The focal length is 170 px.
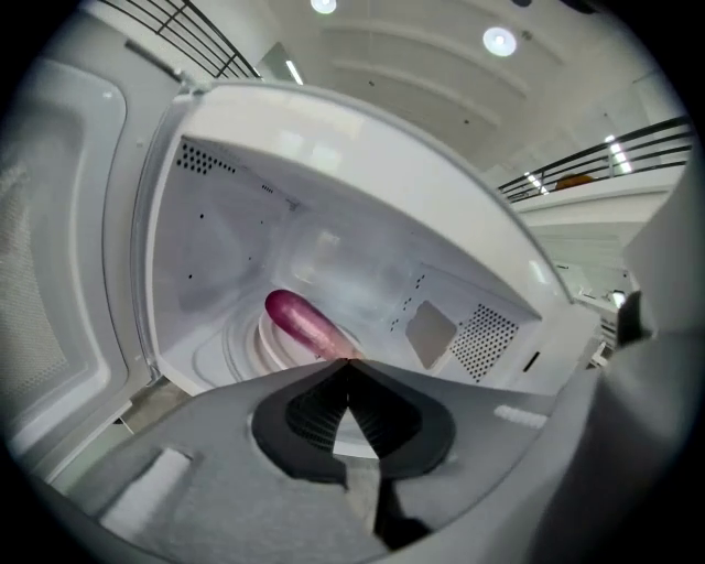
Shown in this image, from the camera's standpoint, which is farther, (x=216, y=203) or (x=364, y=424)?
(x=216, y=203)

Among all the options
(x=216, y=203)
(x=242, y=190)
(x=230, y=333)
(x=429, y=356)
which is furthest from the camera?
(x=429, y=356)

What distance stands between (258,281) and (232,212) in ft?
0.562

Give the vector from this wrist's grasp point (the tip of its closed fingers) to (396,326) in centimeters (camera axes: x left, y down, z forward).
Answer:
(-8.5, 4.1, 21.9)

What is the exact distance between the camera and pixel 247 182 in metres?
0.140

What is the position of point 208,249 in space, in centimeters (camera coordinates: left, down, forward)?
(15.6, -3.4, 14.8)

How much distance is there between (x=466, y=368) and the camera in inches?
5.61

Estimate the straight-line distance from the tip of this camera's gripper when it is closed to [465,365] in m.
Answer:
0.128

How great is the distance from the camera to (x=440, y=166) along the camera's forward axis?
2.34 inches

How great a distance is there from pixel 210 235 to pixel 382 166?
0.592 feet

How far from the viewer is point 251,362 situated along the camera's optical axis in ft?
0.488

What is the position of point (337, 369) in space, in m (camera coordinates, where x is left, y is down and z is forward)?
(0.008, 0.053, 0.092)

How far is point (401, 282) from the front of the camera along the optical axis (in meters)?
0.350

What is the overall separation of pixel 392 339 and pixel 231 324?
0.906 ft

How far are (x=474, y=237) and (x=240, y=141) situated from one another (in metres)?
0.122

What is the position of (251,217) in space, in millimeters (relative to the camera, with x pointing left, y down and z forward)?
(135, -87, 200)

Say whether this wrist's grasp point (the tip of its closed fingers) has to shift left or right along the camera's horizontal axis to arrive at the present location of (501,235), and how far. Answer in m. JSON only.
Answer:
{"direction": "right", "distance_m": 0.070}

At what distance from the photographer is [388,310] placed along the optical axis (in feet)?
1.215

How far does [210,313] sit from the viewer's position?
17.0cm

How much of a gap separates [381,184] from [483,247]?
0.192ft

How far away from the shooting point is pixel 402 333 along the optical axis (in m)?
0.295

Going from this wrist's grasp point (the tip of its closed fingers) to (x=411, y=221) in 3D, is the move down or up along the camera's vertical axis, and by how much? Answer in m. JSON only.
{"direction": "up", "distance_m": 0.081}

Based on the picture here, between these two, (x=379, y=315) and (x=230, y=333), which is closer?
(x=230, y=333)

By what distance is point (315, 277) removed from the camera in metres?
0.357

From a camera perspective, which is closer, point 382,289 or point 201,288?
point 201,288

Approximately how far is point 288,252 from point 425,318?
0.292 m

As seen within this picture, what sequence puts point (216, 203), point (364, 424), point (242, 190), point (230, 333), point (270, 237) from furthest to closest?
point (270, 237)
point (230, 333)
point (242, 190)
point (216, 203)
point (364, 424)
